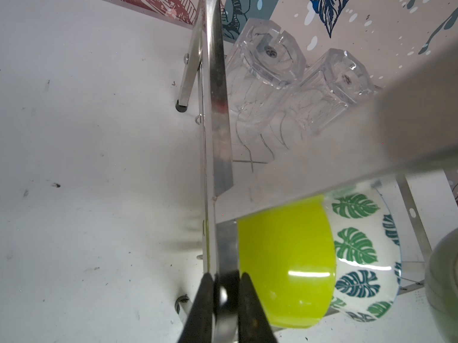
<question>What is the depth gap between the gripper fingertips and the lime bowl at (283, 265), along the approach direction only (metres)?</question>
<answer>0.017</answer>
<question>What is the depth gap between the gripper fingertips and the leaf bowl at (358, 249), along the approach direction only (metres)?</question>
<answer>0.028</answer>
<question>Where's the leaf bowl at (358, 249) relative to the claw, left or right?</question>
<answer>right</answer>
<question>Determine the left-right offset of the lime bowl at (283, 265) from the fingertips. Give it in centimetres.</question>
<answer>right: 3.4</answer>
